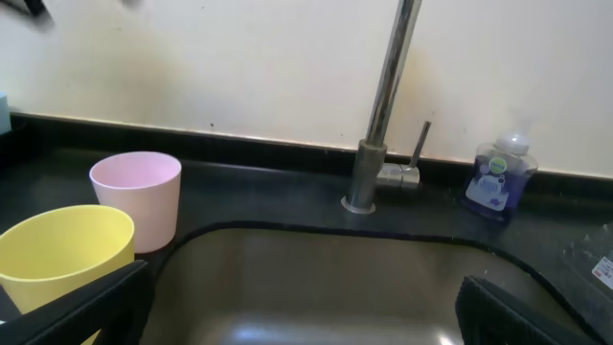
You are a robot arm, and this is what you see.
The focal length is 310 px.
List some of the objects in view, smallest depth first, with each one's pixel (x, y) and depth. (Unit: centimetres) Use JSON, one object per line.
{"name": "pink cup", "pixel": [144, 185], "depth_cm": 32.3}
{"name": "stainless steel sink", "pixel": [228, 287], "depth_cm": 38.7}
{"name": "metal faucet", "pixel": [369, 169], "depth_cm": 39.0}
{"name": "purple soap bottle", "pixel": [501, 171], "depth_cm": 42.6}

